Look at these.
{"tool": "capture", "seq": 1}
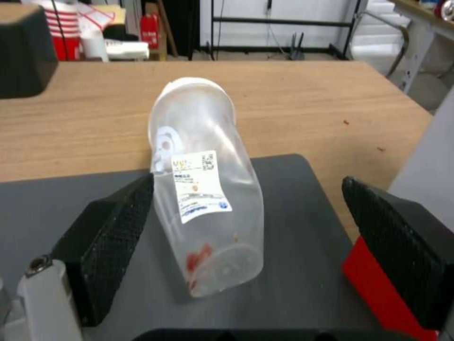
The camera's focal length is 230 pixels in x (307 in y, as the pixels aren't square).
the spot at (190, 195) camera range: 17.4 cm.
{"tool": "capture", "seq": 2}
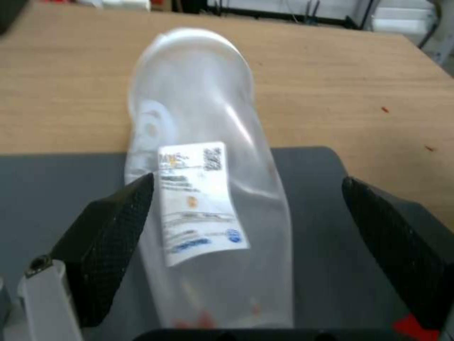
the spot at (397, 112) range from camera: 29.6 cm.
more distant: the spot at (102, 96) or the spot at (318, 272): The spot at (102, 96).
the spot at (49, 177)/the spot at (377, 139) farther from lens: The spot at (377, 139).
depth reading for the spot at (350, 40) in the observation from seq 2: 41.6 cm.
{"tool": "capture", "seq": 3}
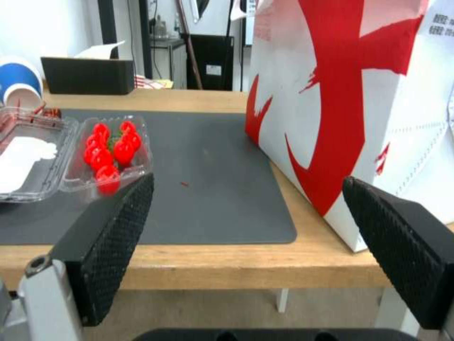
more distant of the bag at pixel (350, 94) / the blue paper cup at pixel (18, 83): The blue paper cup.
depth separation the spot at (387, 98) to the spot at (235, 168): 18.6 cm.
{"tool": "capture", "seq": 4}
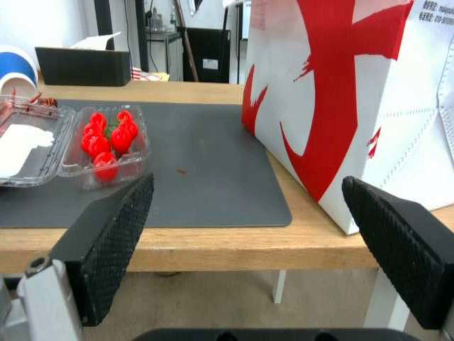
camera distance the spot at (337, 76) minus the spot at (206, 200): -6.2 cm.
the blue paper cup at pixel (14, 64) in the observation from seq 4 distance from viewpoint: 48.6 cm.
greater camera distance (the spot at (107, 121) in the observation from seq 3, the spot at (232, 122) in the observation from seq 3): The spot at (232, 122) in the observation from seq 3.
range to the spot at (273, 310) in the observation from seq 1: 18.6 cm.
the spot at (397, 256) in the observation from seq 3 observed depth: 8.6 cm.
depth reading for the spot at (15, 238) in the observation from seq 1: 20.5 cm.
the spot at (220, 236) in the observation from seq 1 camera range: 16.3 cm.
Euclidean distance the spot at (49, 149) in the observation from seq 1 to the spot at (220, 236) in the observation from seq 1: 24.9 cm.
